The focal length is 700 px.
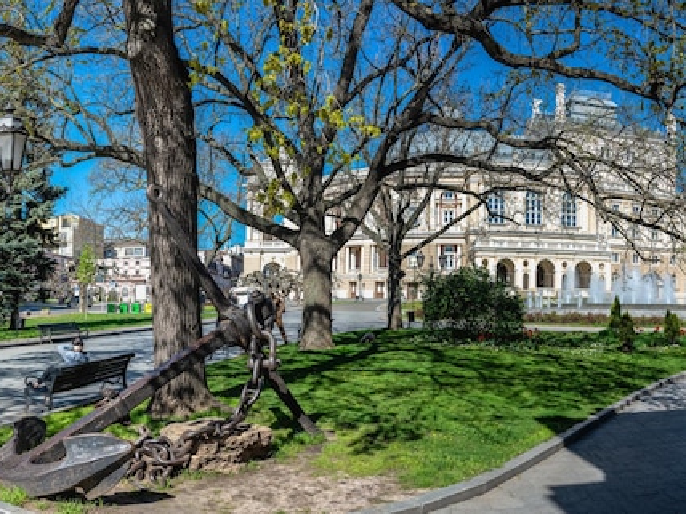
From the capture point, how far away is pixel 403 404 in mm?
9717

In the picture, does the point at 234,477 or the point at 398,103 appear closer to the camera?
the point at 234,477

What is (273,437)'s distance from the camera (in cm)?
745

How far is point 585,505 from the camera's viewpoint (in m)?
5.89

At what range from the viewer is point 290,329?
104 ft

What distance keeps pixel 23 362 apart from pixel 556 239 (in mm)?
66346

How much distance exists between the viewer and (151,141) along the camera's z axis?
8512 millimetres

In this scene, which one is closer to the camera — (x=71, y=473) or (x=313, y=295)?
(x=71, y=473)

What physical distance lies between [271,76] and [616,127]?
11.6 metres

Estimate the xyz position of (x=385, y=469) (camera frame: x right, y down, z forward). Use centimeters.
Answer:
(41, 204, 666)

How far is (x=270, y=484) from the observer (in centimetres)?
624

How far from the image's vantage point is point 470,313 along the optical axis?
19.3 m

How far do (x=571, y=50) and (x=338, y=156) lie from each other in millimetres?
3624

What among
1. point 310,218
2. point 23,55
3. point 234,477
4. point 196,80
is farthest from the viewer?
point 310,218

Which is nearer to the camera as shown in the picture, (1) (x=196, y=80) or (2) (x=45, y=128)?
(1) (x=196, y=80)

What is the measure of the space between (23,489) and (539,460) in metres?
4.97

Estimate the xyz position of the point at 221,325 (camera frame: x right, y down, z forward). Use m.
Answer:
(-1.10, 0.63, 6.33)

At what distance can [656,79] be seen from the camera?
8300 millimetres

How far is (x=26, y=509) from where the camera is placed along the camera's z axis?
543cm

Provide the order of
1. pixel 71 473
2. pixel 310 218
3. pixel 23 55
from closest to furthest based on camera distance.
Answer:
pixel 71 473, pixel 23 55, pixel 310 218

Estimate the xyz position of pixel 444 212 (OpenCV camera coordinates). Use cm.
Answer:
(1032, -454, 7026)

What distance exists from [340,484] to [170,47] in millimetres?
5536

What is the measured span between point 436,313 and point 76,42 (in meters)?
11.6
